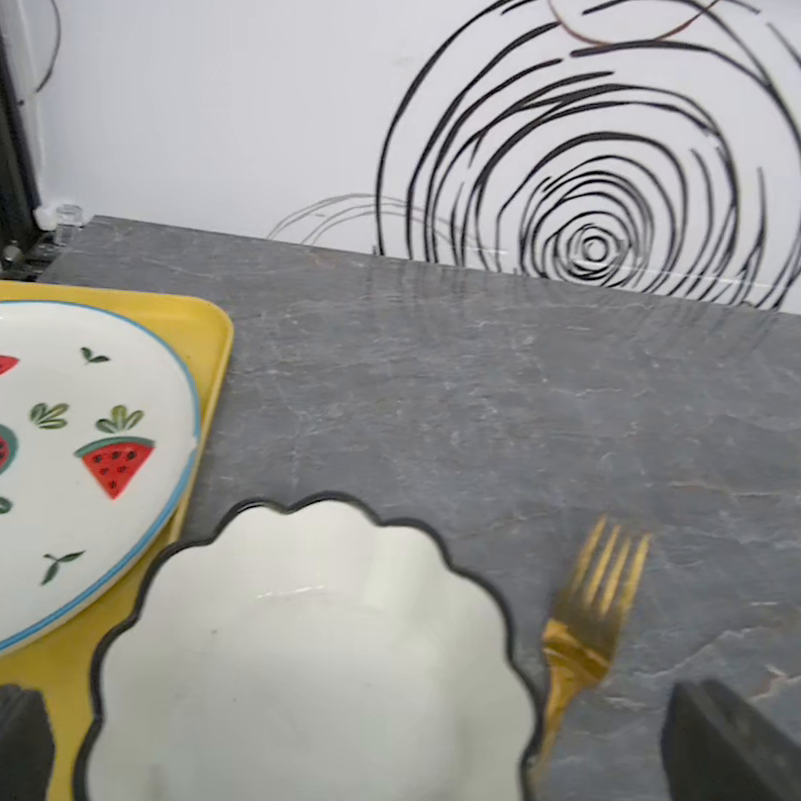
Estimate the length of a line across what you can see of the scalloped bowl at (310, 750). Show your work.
Actual size ≈ 13.7 cm
Edge pixels: (95, 707), (538, 707)
Size in pixels = 538 - 95 = 443 px
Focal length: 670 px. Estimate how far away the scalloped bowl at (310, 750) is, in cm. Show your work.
Depth = focal length * actual size / size in pixels = 670 * 13.7 / 443 = 20.7 cm
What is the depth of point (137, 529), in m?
0.280
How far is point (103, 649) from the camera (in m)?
0.212
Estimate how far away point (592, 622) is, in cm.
27.8
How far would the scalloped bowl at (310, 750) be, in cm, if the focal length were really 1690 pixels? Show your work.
Depth = focal length * actual size / size in pixels = 1690 * 13.7 / 443 = 52.3 cm
